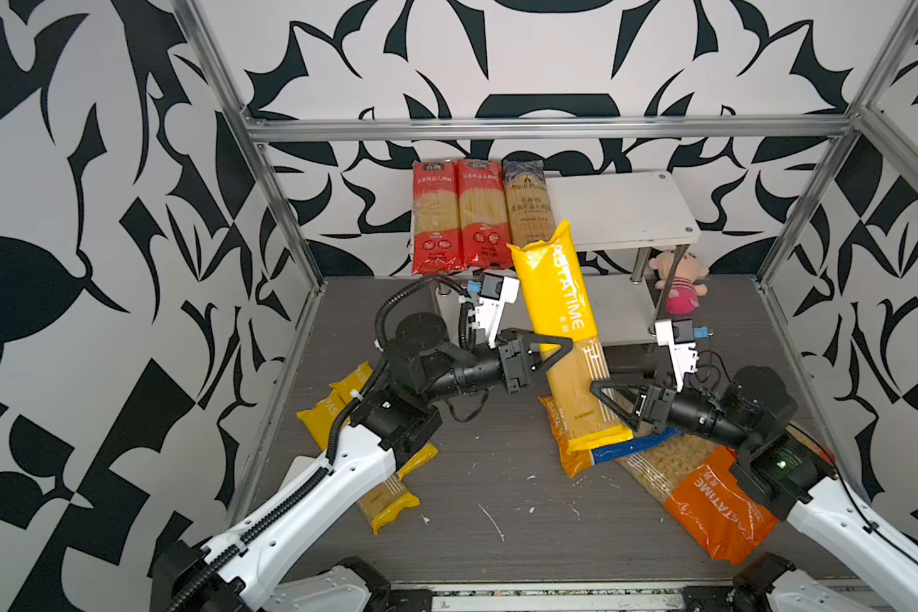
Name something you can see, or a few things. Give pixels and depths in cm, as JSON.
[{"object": "pink plush pig toy", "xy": [688, 288], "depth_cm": 114.7}]
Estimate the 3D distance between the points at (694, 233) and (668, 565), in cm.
57.1
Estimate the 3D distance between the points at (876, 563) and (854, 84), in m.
0.876
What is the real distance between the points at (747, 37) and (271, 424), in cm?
121.1
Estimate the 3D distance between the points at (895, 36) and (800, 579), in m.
0.910
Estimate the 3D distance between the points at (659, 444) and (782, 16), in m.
0.787
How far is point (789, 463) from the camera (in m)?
0.542
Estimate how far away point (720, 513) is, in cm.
83.7
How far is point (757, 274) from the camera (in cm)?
129.6
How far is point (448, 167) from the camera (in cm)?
91.2
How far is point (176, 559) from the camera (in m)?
0.402
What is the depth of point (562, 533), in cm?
84.6
